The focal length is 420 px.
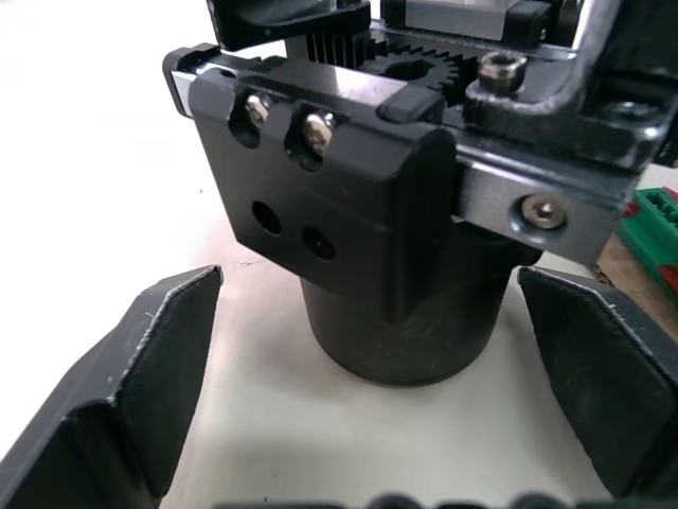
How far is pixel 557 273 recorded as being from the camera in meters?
0.09

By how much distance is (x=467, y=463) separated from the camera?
8.1 cm

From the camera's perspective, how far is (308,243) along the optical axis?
2.39 inches

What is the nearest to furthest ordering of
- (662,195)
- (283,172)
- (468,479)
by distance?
(283,172), (468,479), (662,195)

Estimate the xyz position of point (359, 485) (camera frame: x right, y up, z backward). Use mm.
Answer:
(4, -44, -80)

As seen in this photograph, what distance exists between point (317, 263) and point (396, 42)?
42 millimetres

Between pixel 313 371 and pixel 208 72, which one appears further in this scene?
pixel 313 371

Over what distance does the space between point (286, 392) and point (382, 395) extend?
0.85 inches

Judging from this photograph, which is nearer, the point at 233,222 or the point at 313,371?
the point at 233,222

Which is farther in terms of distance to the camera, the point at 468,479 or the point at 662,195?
the point at 662,195

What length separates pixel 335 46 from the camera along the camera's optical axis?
0.249 ft

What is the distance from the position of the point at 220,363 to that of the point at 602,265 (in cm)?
10.0

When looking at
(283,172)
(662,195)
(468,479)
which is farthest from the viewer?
(662,195)

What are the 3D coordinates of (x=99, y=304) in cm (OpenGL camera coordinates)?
(-6.6, -1.4, -11.3)

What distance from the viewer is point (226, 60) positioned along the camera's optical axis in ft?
0.23

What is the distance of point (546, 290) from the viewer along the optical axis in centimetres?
8.5

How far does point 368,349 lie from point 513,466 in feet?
0.12

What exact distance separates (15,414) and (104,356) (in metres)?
0.05

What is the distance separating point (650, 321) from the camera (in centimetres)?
6.6

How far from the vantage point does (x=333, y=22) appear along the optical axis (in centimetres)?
7.2

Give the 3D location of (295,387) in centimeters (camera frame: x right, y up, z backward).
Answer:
(-1.0, -3.0, -9.5)

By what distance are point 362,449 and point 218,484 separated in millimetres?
29

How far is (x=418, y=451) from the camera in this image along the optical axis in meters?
0.08
